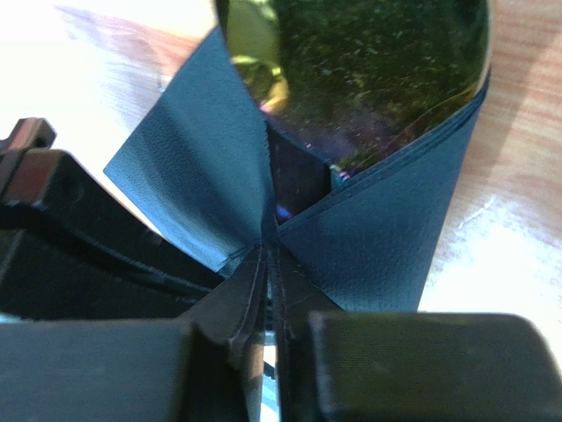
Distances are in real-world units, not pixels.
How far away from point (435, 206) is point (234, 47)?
0.063m

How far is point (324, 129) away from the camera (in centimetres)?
9.5

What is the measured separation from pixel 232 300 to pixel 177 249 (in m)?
0.056

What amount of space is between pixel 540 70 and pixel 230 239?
130 mm

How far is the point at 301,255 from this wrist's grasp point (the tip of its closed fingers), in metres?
0.021

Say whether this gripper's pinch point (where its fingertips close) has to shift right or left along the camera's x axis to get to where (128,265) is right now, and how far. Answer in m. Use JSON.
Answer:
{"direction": "left", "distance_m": 0.045}

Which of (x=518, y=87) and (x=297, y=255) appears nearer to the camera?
(x=518, y=87)

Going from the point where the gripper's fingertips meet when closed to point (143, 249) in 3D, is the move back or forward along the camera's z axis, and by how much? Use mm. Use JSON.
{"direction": "back", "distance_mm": 22}

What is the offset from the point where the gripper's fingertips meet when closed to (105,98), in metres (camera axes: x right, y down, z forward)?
(-0.068, -0.064, 0.005)

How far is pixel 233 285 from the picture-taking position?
102 millimetres

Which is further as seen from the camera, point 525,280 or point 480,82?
point 525,280

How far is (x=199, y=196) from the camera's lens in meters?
0.159

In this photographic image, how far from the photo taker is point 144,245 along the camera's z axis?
0.129 metres

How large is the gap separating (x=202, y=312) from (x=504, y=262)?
2.92 inches

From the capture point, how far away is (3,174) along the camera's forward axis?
102 mm

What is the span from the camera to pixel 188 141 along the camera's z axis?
136 mm

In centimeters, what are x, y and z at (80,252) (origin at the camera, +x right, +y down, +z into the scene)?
(-6.2, 1.3, 11.4)

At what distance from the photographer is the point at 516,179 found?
0.254ft

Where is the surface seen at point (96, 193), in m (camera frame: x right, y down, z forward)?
(-0.059, -0.006, 0.118)

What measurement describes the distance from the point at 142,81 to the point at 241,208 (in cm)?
5.8

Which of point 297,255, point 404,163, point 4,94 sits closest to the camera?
point 404,163

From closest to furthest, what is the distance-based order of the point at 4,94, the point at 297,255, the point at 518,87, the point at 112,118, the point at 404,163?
the point at 518,87 < the point at 404,163 < the point at 297,255 < the point at 112,118 < the point at 4,94

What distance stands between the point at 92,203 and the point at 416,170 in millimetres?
94

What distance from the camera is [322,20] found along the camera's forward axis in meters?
0.075

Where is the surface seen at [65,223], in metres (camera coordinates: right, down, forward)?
(-0.062, 0.003, 0.105)

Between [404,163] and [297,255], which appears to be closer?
[404,163]

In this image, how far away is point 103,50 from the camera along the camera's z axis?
13.0 cm
